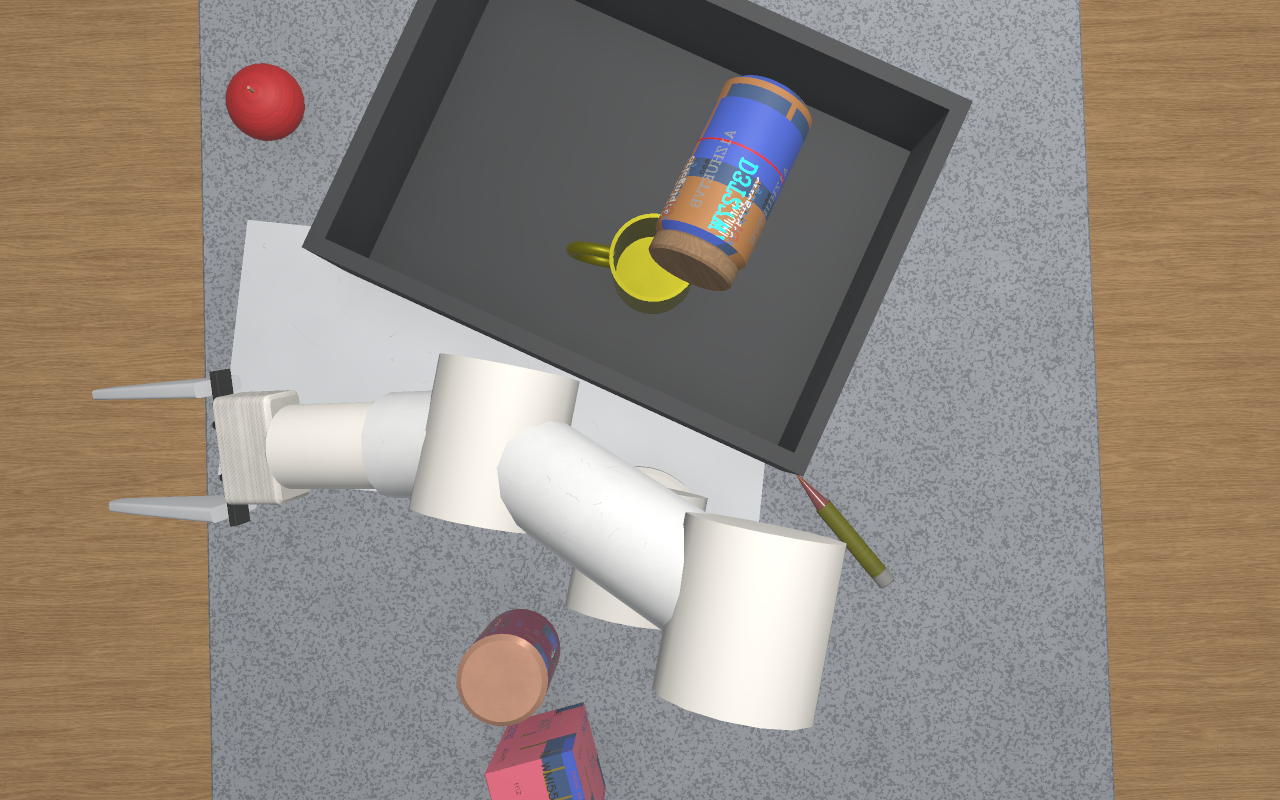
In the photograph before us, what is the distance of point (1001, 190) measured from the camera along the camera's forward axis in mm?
913

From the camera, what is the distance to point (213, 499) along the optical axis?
0.722 m

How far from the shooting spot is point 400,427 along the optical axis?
623mm

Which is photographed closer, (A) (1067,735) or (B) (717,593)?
(B) (717,593)

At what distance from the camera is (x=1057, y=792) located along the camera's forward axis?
89.6 centimetres

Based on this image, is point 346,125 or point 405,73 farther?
point 346,125

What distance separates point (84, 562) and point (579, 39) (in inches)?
53.59

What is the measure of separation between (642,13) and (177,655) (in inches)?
55.00

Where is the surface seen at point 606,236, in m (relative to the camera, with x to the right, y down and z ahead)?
(-0.028, -0.136, 0.910)

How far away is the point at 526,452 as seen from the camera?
1.932ft

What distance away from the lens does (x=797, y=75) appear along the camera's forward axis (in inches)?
33.83

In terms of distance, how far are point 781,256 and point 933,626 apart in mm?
331

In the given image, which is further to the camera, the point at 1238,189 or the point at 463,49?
the point at 1238,189

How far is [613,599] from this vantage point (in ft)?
2.344

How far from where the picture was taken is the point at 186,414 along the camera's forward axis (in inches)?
71.08

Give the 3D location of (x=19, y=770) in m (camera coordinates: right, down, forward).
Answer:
(-1.017, 0.607, 1.787)

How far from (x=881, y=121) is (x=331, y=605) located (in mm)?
598
